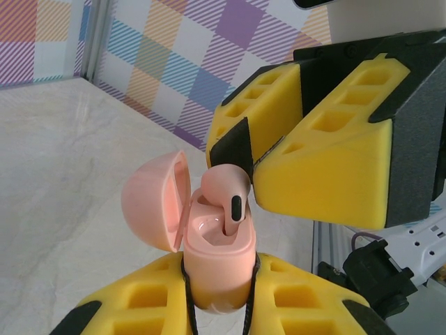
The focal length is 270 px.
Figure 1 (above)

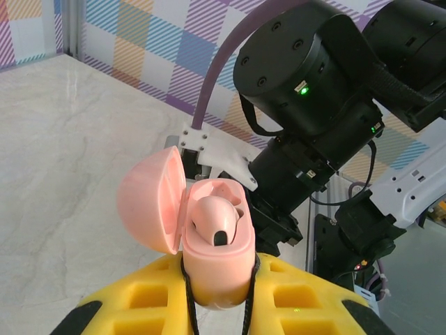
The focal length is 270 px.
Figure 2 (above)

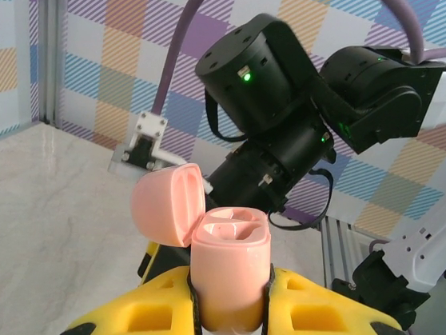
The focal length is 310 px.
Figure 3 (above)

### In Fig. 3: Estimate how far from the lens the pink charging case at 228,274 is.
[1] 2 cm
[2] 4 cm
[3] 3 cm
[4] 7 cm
4

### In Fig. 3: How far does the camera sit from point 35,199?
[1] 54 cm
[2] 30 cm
1

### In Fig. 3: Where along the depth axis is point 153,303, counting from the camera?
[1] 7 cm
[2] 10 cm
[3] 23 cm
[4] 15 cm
1

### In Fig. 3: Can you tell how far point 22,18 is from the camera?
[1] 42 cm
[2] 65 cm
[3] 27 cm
2

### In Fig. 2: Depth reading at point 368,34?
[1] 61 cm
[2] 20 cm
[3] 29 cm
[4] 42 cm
2

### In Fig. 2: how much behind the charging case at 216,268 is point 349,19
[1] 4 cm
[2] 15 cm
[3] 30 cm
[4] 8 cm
4

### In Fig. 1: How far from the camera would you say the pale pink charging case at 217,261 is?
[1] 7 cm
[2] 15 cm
1

